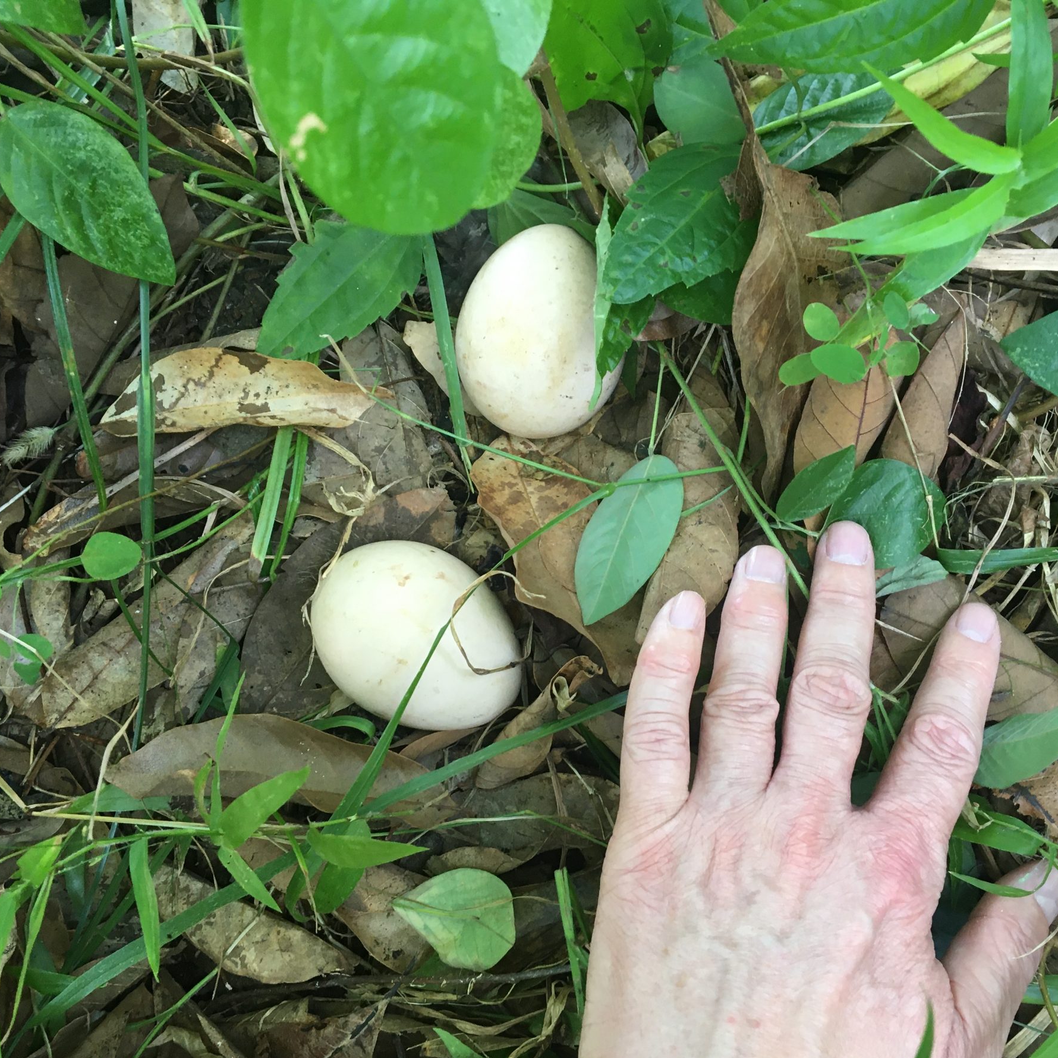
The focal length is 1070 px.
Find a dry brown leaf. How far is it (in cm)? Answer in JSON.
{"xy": [780, 295], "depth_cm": 28.2}
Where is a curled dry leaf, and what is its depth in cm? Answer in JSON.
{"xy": [239, 394], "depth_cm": 32.1}
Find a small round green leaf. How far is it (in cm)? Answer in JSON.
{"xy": [81, 189], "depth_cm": 28.2}
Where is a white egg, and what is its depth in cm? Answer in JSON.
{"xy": [402, 630], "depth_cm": 29.8}
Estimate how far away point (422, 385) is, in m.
0.337
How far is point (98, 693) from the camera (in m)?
0.337
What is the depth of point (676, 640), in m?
0.298
